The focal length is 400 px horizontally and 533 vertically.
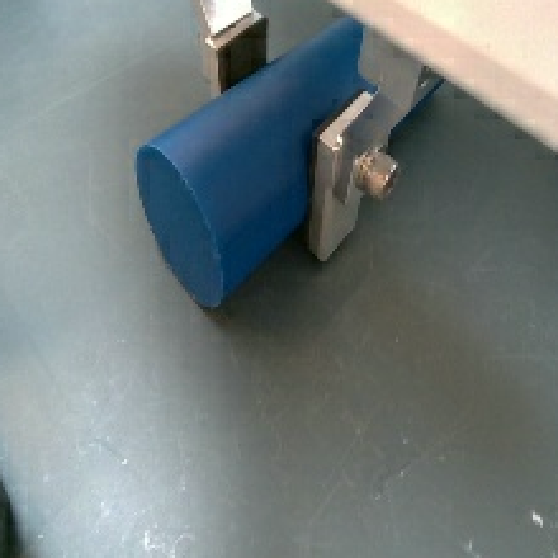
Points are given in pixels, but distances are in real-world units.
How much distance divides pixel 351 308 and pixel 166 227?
0.063 m

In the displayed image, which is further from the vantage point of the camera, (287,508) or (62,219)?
(62,219)

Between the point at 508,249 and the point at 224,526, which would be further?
the point at 508,249

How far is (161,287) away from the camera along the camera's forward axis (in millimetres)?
128

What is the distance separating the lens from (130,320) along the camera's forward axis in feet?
0.400

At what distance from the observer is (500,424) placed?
0.121 meters

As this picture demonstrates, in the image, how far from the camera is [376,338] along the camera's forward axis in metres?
0.130

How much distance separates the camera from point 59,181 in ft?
0.472

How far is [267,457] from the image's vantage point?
0.108 metres

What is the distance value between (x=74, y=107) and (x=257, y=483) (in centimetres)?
13.8

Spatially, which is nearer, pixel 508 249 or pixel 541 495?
pixel 541 495

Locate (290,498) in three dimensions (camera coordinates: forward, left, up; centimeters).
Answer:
(10.5, -0.3, -4.3)

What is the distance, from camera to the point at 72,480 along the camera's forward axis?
0.327 feet

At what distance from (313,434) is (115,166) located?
0.106 metres

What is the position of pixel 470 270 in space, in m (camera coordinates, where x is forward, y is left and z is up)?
(0.148, -0.070, 0.003)

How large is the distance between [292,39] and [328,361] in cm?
14.1

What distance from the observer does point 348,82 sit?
0.418 ft

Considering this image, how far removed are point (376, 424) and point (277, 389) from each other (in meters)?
0.030

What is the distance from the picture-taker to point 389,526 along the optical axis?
10.5 cm

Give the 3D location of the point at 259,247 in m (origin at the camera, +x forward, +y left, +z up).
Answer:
(0.110, 0.005, 0.007)

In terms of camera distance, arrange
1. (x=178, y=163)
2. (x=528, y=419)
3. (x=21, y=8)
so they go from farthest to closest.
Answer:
(x=21, y=8)
(x=528, y=419)
(x=178, y=163)

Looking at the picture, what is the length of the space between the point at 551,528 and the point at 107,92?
19.6cm

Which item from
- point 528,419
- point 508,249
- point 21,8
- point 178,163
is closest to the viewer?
point 178,163
